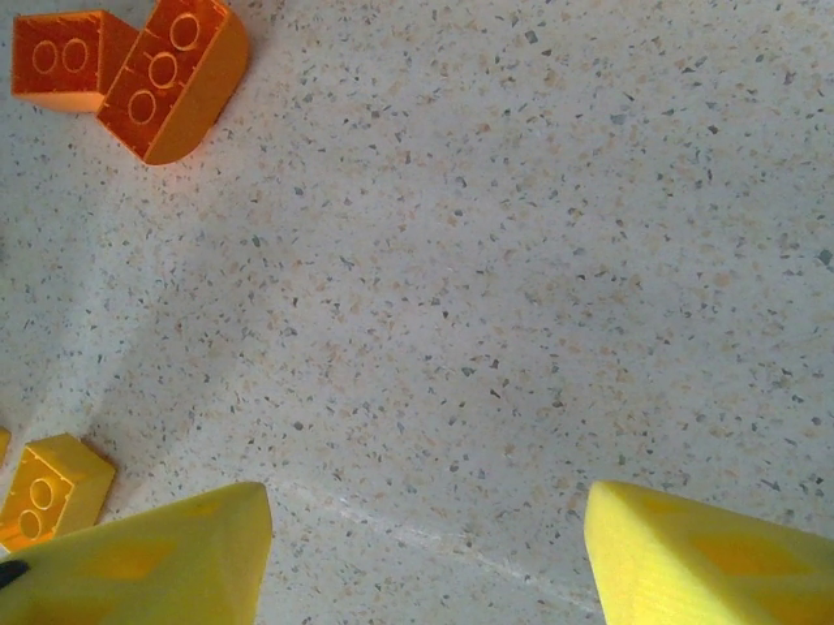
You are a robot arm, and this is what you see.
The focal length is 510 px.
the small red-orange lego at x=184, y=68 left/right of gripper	left
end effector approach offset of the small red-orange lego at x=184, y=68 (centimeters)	13.9
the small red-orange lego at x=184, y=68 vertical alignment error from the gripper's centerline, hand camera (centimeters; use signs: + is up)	7.2
